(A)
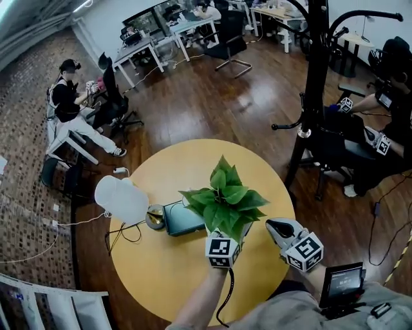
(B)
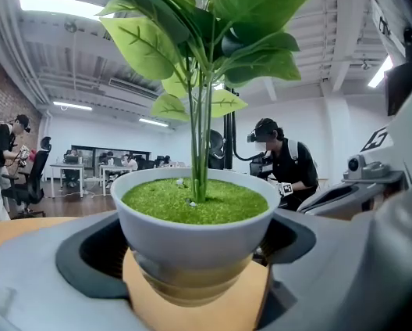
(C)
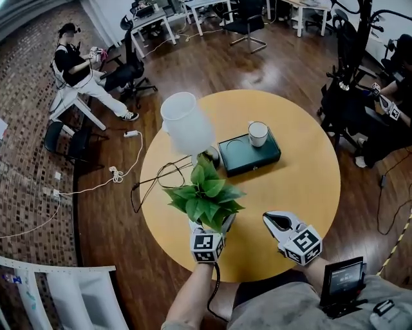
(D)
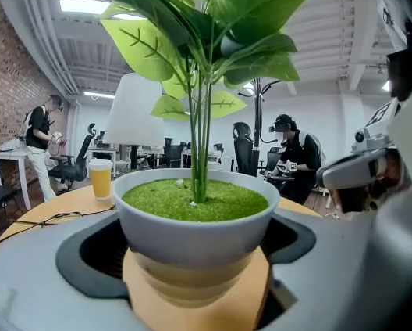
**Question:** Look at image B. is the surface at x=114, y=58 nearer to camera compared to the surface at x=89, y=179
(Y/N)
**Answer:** Y

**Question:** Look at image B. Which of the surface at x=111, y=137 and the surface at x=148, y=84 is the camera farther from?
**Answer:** surface at x=111, y=137

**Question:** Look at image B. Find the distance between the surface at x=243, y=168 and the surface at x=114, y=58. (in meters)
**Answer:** 4.04

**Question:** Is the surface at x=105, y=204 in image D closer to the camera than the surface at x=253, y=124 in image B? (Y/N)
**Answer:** Y

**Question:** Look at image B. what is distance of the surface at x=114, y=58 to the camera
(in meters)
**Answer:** 1.18

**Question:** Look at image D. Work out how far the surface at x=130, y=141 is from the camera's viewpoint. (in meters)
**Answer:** 0.19

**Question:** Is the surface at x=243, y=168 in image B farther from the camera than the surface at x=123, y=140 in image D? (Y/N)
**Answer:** Y

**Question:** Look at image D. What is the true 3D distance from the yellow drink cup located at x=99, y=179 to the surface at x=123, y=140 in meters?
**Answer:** 0.26

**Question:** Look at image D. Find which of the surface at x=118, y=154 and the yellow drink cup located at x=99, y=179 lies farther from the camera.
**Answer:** surface at x=118, y=154

